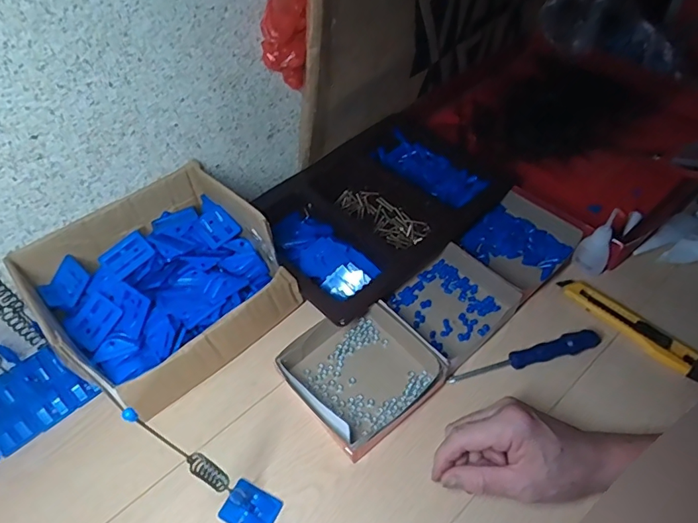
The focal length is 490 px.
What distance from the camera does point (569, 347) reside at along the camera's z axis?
1.594ft

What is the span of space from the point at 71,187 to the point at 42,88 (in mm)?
92

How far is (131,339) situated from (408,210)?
0.345 meters

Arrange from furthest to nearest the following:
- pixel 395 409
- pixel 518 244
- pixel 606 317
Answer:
pixel 518 244, pixel 606 317, pixel 395 409

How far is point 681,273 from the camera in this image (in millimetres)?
575

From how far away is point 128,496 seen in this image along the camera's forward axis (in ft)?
1.400

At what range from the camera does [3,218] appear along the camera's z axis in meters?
0.418

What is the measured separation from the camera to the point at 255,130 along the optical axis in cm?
54.8

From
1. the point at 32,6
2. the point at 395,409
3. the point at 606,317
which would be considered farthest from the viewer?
the point at 606,317

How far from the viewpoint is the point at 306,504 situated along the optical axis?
420 mm

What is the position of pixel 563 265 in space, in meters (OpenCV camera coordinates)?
(0.251, 0.004, 0.575)

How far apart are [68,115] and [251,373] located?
0.924ft

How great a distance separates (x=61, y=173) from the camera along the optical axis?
0.429 meters

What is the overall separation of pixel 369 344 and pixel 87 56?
360 mm

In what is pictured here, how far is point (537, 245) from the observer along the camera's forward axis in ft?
1.929

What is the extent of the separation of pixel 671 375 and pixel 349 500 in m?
0.336

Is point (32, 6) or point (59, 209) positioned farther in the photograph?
point (59, 209)

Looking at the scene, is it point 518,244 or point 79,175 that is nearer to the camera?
point 79,175

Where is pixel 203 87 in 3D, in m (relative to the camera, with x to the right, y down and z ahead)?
(-0.140, -0.168, 0.473)

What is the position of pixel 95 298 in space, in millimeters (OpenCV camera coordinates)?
(-234, 34, 454)

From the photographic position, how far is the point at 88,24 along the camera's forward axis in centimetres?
37.6

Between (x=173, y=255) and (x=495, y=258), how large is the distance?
1.181ft

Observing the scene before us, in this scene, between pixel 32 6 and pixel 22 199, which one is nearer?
pixel 32 6
